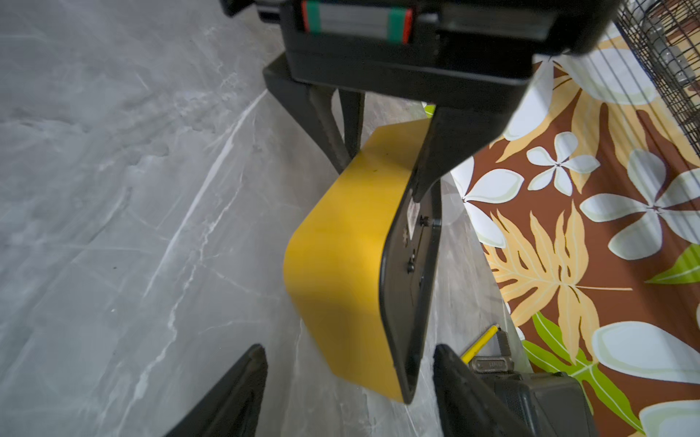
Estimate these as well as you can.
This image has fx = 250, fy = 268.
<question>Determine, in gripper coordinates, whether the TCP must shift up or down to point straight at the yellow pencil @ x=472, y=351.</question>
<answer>down</answer>
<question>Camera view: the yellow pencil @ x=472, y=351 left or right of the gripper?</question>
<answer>right</answer>
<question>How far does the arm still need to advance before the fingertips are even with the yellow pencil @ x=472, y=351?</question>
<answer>about 15.3 cm</answer>
